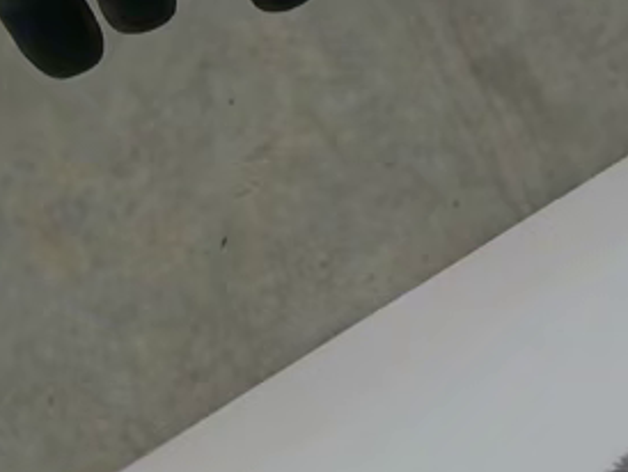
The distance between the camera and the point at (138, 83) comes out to 24 in.
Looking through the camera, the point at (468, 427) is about 17 in away.
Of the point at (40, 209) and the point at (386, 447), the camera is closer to the point at (386, 447).
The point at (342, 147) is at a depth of 26 in.
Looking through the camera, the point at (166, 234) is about 25 in away.
